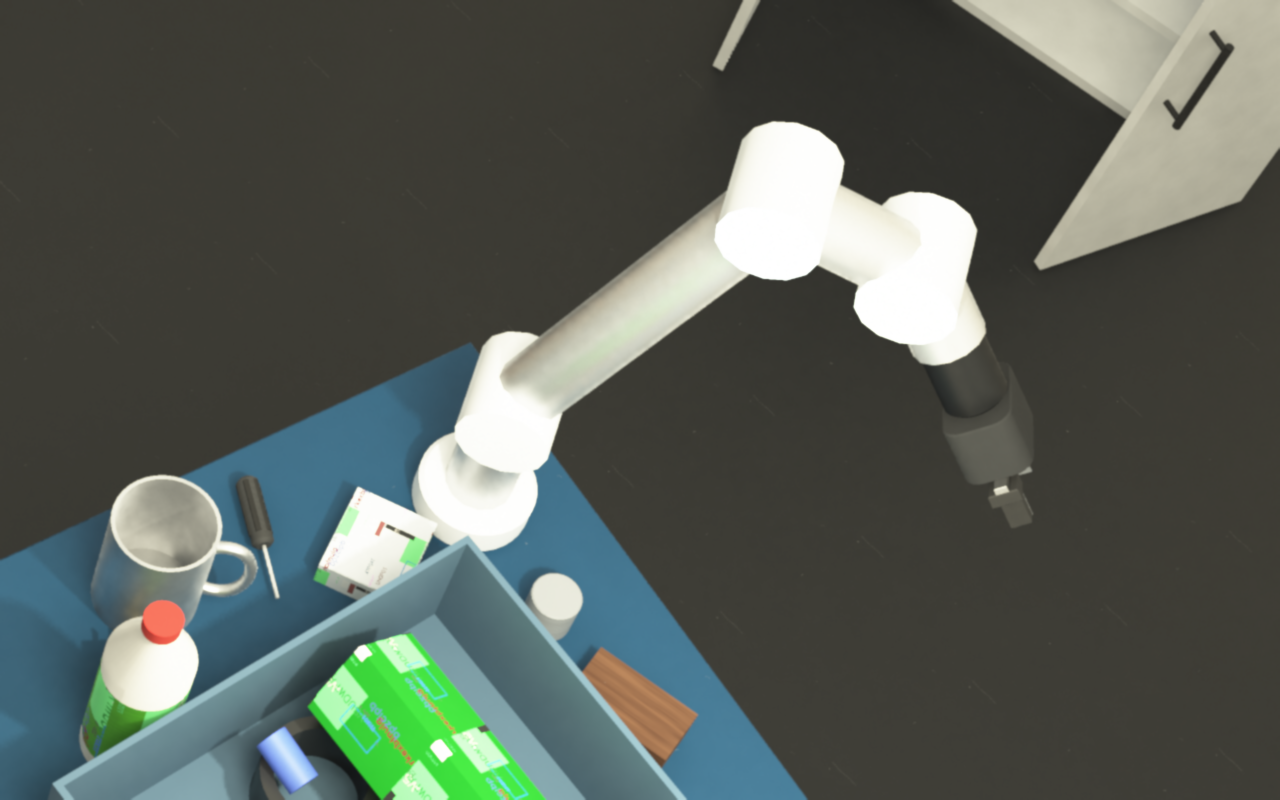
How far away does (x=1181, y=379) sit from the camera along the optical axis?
4.087 meters

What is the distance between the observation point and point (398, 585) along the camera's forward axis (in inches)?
101.81

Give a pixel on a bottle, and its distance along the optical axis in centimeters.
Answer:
[139,678], 244.4 centimeters

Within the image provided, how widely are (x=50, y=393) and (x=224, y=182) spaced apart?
0.366m

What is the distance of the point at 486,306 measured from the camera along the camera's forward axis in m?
3.858

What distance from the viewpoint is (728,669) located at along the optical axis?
3683 mm

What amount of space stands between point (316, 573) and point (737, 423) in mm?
1235

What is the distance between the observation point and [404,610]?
8.696 feet

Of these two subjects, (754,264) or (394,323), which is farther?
(394,323)

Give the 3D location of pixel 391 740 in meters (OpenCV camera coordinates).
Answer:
(-0.188, 0.258, 2.512)

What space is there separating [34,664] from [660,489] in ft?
4.248

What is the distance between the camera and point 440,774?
8.181 feet

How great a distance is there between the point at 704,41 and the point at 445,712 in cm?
179.3

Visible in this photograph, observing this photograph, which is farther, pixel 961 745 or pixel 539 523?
pixel 961 745

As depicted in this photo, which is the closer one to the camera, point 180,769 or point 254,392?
point 180,769

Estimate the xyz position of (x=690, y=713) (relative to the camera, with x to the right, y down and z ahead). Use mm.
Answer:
(41, 254, 2687)

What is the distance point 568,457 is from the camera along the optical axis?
3776 mm

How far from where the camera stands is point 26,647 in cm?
260.2
